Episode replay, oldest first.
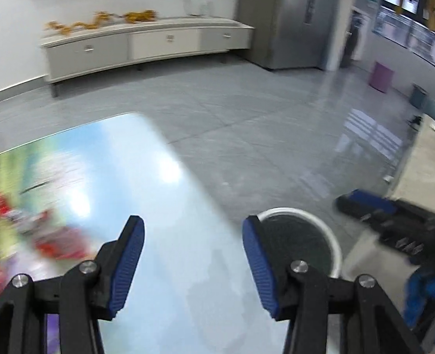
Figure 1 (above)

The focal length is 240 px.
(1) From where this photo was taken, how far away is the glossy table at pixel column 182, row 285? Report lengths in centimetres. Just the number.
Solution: 24
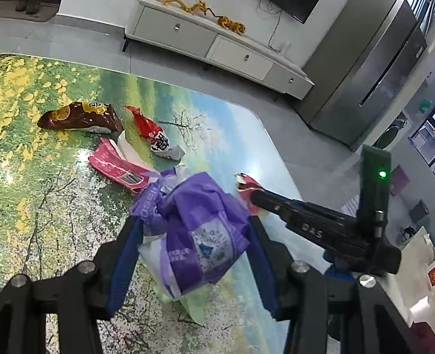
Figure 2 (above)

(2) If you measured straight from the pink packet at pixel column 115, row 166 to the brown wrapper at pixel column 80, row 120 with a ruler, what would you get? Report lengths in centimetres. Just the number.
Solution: 8
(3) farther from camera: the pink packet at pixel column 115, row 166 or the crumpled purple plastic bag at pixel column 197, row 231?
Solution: pink packet
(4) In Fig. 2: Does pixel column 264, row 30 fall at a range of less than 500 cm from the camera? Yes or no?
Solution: yes
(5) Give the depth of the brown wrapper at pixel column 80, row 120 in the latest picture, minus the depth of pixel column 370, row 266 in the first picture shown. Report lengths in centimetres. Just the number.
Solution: -29
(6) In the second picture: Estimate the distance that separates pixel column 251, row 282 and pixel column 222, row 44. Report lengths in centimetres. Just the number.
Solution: 181
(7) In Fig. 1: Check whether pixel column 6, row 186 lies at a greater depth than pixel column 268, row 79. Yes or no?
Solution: no
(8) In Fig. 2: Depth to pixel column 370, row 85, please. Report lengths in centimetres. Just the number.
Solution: 201
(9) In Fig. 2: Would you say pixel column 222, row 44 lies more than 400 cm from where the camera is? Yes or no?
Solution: no
